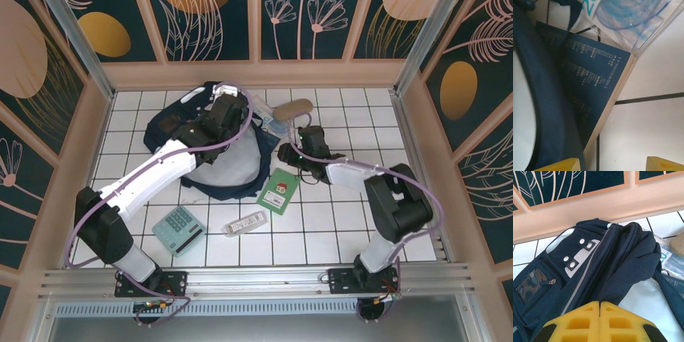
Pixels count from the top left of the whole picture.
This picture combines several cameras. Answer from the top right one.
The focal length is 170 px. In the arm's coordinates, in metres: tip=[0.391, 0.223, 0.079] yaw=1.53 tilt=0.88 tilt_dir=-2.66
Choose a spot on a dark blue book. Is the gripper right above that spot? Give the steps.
Dark blue book: pixel (592, 85)
Where the gripper would land: (651, 160)
Error right in the picture ≈ -0.051 m
Error up in the picture ≈ 0.075 m
Picture right, in the arm's axes = (cos(yaw), sin(yaw)) = (cos(1.53), sin(1.53)) = (0.041, 0.999)
Picture up, in the arm's axes = (-sin(yaw), cos(yaw)) = (-0.999, 0.041)
Move = error right × picture right + error up × picture up = -0.051 × (0.041, 0.999) + 0.075 × (-0.999, 0.041) = (-0.077, -0.048) m
Target = tip + move = (0.391, 0.223) + (-0.077, -0.048) = (0.314, 0.175) m
Length of the move = √((-0.077)² + (-0.048)²) = 0.091 m
Lined up (within 0.02 m)? 0.091 ≥ 0.02, so no
